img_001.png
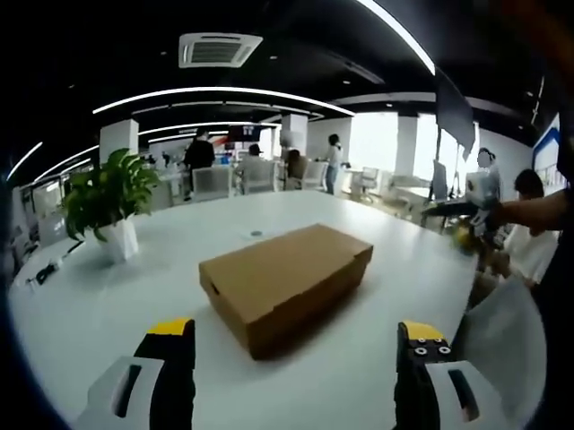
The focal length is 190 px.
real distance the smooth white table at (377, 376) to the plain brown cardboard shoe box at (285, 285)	0.19 metres
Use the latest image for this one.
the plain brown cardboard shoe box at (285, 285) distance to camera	0.25 metres
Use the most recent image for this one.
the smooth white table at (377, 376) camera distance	0.19 metres
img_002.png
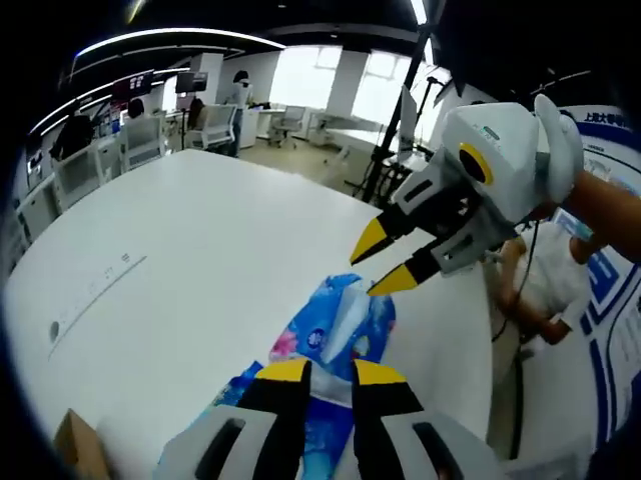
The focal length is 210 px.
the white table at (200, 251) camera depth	0.29 metres
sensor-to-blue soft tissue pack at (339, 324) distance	0.19 metres
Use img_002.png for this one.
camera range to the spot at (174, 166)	0.52 metres
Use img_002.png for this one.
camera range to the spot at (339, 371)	0.16 metres
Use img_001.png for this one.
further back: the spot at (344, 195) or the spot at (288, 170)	the spot at (344, 195)
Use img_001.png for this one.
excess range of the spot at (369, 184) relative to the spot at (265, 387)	4.05 metres
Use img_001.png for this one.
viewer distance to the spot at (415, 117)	3.25 metres
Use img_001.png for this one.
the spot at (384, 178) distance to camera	4.21 metres
